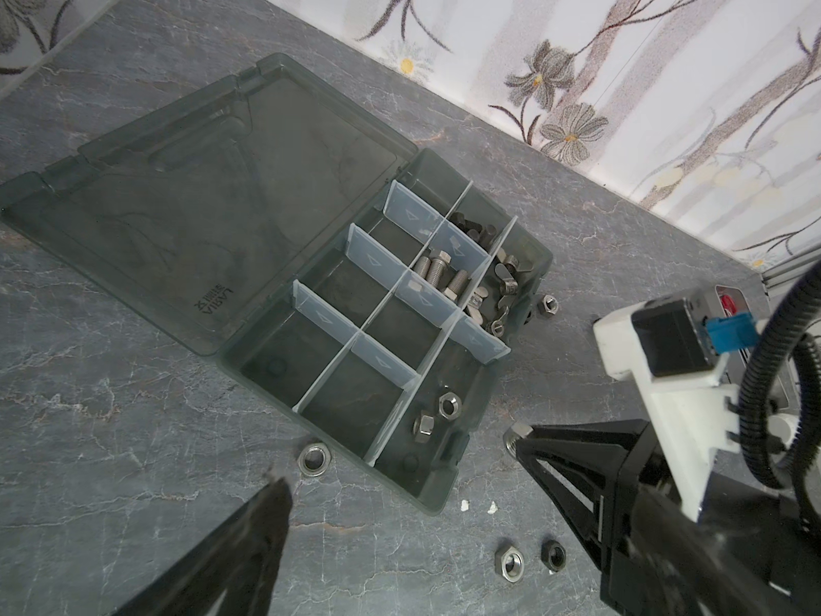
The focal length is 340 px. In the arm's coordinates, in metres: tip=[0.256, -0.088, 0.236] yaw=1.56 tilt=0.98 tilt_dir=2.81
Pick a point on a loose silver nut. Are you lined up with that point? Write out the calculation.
Loose silver nut: at (313, 458)
Where the gripper would land if lowered vertically: (337, 486)
Error right in the image ~ -0.021 m
Error up in the image ~ 0.020 m
Image right, in the arm's axes = (cos(yaw), sin(yaw)) = (cos(1.56), sin(1.56)) = (0.011, 1.000)
Image up, in the arm's axes = (-sin(yaw), cos(yaw)) = (-1.000, 0.011)
Move = error right * image right + error up * image up = -0.021 * (0.011, 1.000) + 0.020 * (-1.000, 0.011) = (-0.020, -0.021) m
Target = tip + move = (0.256, -0.088) + (-0.020, -0.021) = (0.236, -0.109) m
Length of the move = sqrt((-0.020)**2 + (-0.021)**2) = 0.029 m
Lined up (within 0.02 m)? 0.029 >= 0.02, so no
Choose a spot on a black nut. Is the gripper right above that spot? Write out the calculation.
Black nut: at (553, 555)
Where the gripper would land if lowered vertically: (337, 486)
Error right in the image ~ 0.210 m
Error up in the image ~ -0.059 m
Image right, in the arm's axes = (cos(yaw), sin(yaw)) = (cos(1.56), sin(1.56)) = (0.011, 1.000)
Image up, in the arm's axes = (-sin(yaw), cos(yaw)) = (-1.000, 0.011)
Move = error right * image right + error up * image up = 0.210 * (0.011, 1.000) + (-0.059) * (-1.000, 0.011) = (0.061, 0.209) m
Target = tip + move = (0.256, -0.088) + (0.061, 0.209) = (0.317, 0.121) m
Length of the move = sqrt(0.061**2 + 0.209**2) = 0.218 m
Lined up (within 0.02 m)? 0.218 >= 0.02, so no
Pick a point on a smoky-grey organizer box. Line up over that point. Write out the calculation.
Smoky-grey organizer box: at (429, 483)
Where the gripper would land if lowered vertically: (337, 486)
Error right in the image ~ 0.077 m
Error up in the image ~ 0.002 m
Image right, in the arm's axes = (cos(yaw), sin(yaw)) = (cos(1.56), sin(1.56)) = (0.011, 1.000)
Image up, in the arm's axes = (-sin(yaw), cos(yaw)) = (-1.000, 0.011)
Move = error right * image right + error up * image up = 0.077 * (0.011, 1.000) + 0.002 * (-1.000, 0.011) = (-0.001, 0.077) m
Target = tip + move = (0.256, -0.088) + (-0.001, 0.077) = (0.255, -0.011) m
Length of the move = sqrt((-0.001)**2 + 0.077**2) = 0.077 m
Lined up to begin with (within 0.02 m)? 0.077 >= 0.02, so no
